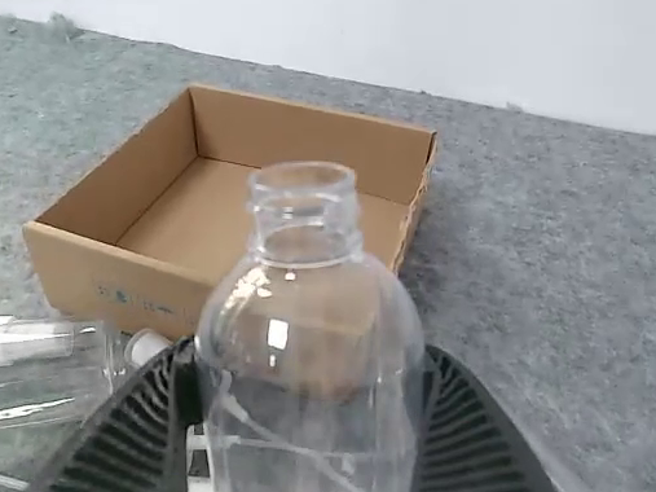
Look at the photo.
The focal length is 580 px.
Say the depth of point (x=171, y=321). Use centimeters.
Its depth is about 26.3 cm.
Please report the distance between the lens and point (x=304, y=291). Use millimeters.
Maybe 106 mm.
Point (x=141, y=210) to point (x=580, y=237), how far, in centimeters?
That's roughly 25.8 cm.
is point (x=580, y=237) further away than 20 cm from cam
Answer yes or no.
Yes
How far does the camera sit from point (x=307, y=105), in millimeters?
Roughly 350 mm.
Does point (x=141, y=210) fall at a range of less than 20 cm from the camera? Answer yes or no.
No
